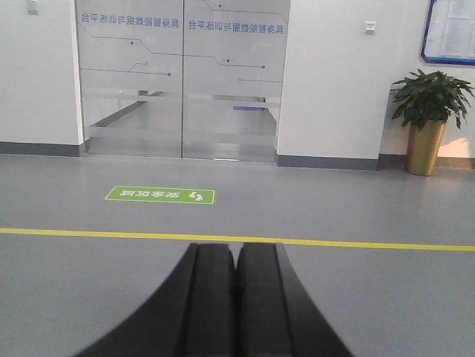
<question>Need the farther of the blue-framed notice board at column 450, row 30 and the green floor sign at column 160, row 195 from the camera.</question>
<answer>the blue-framed notice board</answer>
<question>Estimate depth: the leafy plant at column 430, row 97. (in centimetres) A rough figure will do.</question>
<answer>approximately 311 cm</answer>
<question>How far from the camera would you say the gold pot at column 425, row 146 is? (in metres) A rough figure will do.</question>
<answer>approximately 3.33 m</answer>
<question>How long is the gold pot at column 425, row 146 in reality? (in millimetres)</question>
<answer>approximately 510 mm</answer>
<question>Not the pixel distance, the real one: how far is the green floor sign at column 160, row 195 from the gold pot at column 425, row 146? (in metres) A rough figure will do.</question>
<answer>approximately 2.42 m</answer>
